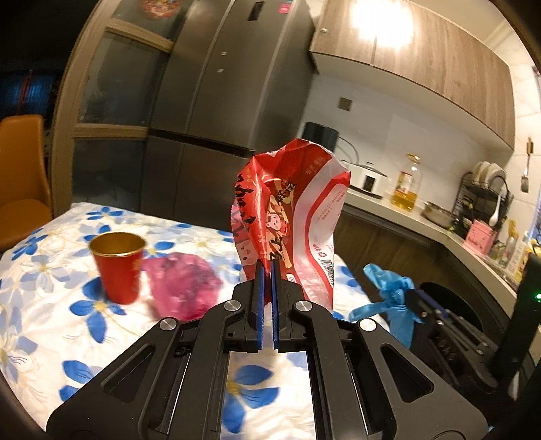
> Give me the direct distance from the surface at (391, 171) to the surface at (113, 181). (Unit: inches) A rough figure will do.
Roughly 70 inches.
> How far is the surface at (308, 241) from the surface at (125, 324)? (Unit: inches) A rough figure will do.
9 inches
> Report the depth value at the surface at (125, 324). (Unit: inches) A rough figure will do.
About 7 inches from the camera.
> From this vantage point, how far off is the surface at (391, 171)? (Unit: inches) A rough figure will do.
47 inches.
> What's the depth of the surface at (285, 241) in this frame? (Unit: inches) A rough figure will do.
Roughly 6 inches.
> Who's farther from the camera here, the surface at (113, 181) or the surface at (308, 241)?
the surface at (113, 181)
> Is the surface at (166, 117) more in the foreground than the surface at (350, 136)?
Yes
> How far is it from the surface at (350, 136) over to the surface at (166, 117)? (Unit: inches) A rough figure will do.
Best guess: 45 inches.
